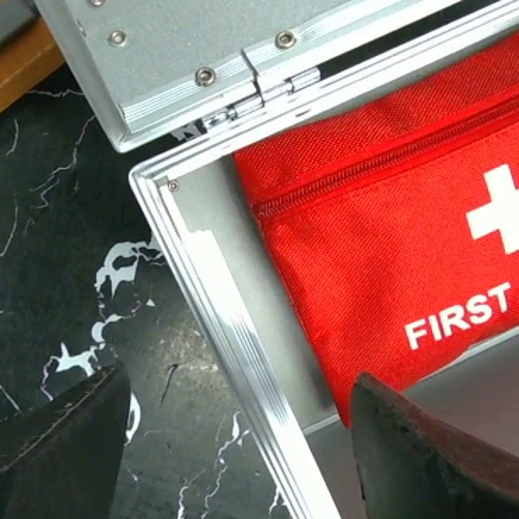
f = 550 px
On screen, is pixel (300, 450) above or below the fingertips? In the picture, pixel (300, 450) is below the fingertips.
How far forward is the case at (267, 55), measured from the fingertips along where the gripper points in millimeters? 47mm from the fingertips.
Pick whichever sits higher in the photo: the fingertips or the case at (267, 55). In the photo, the case at (267, 55) appears higher than the fingertips.
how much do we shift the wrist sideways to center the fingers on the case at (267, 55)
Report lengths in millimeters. Approximately 7mm to the right.
